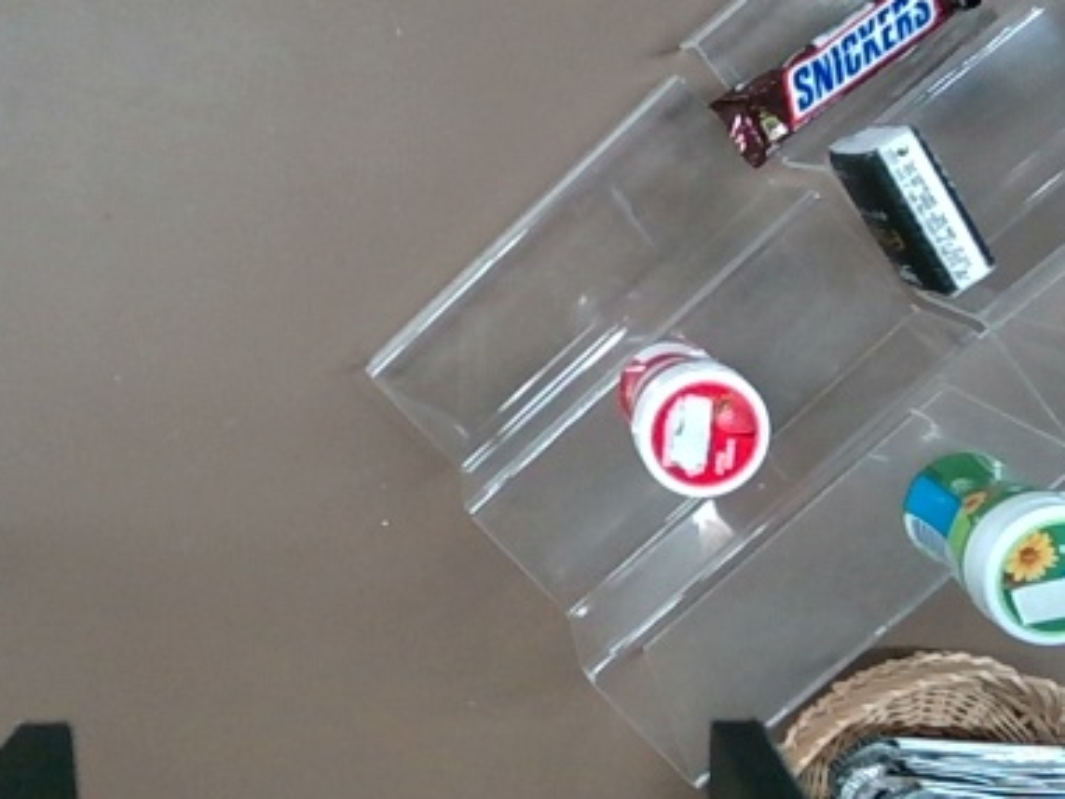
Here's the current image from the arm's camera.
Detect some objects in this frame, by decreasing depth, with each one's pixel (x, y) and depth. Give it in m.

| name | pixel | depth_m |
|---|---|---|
| small black box | [904, 196] | 0.429 |
| white red-label jar | [700, 428] | 0.410 |

